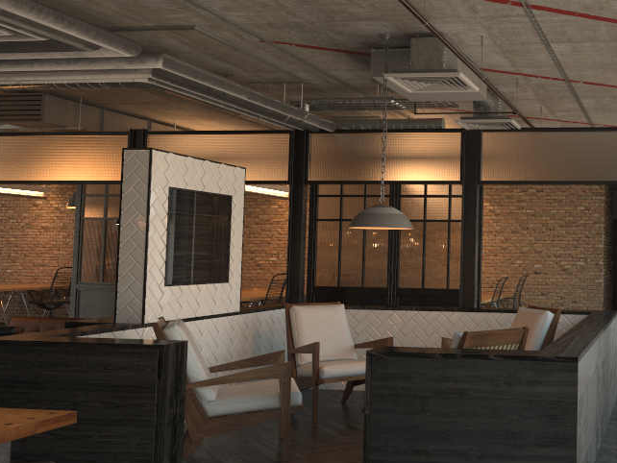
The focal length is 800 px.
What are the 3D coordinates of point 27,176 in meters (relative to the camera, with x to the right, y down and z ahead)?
(-3.13, -0.66, 10.81)

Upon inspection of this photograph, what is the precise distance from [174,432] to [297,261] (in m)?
4.35

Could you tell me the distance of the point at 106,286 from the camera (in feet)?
38.0

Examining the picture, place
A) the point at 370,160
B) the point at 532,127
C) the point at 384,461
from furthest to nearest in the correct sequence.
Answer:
the point at 370,160 > the point at 532,127 > the point at 384,461

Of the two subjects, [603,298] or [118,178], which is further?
[603,298]

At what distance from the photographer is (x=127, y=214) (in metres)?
6.56

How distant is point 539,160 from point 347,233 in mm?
2882

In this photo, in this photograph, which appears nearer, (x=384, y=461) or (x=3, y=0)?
(x=384, y=461)

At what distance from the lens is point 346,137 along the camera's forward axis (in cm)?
916

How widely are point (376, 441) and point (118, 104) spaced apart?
721 cm

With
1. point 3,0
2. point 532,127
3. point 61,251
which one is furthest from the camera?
point 61,251

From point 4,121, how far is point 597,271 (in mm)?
8293

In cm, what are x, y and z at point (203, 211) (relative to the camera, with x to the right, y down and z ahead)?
(-81, -17, 713)

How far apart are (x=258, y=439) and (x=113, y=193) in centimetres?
612

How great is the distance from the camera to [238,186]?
25.0 feet

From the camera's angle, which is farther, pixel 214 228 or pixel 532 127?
pixel 532 127

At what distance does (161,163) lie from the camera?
6.61 meters

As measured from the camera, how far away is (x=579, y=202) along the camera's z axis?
41.2 feet

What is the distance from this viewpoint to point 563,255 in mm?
12663

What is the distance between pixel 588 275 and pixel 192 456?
8467 mm

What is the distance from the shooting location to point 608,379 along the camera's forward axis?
614 centimetres

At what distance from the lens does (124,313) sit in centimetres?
654

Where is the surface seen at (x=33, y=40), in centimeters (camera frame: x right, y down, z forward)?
(-177, -130, 618)
